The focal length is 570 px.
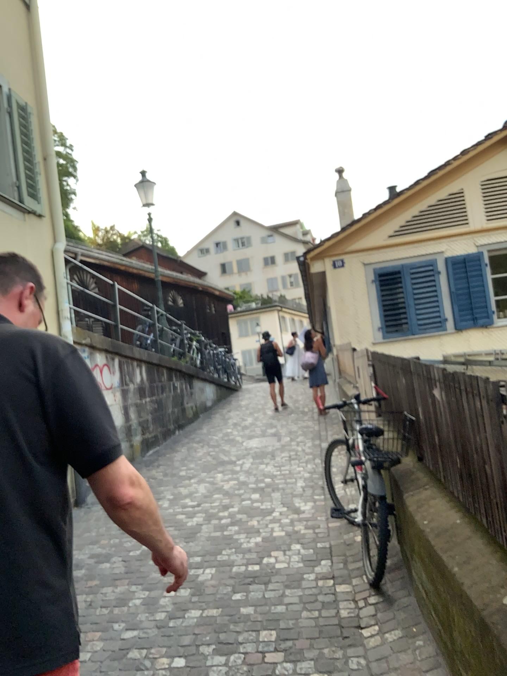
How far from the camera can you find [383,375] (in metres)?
4.15

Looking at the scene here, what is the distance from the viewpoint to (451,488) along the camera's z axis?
248 cm

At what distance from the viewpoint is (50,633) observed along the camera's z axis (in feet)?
3.41

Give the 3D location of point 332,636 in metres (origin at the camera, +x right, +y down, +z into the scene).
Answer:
(0.39, 1.49, 2.82)

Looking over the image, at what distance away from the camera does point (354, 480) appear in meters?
4.36

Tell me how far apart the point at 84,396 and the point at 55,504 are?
22 cm

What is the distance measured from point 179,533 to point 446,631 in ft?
8.87

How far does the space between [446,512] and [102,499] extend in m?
1.91

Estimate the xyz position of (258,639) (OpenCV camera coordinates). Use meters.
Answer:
(0.02, 1.53, 2.87)

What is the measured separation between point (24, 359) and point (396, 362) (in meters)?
3.03

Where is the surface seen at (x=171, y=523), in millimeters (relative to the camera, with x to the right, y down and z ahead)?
(-704, 1587, 4836)

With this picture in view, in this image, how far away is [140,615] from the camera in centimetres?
327

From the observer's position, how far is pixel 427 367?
2.71 meters

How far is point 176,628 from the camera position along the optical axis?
10.1ft

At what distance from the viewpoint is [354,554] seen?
12.4 ft

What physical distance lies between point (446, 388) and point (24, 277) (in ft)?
5.65

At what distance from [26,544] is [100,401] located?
0.94 ft

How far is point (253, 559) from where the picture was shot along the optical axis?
12.8 feet
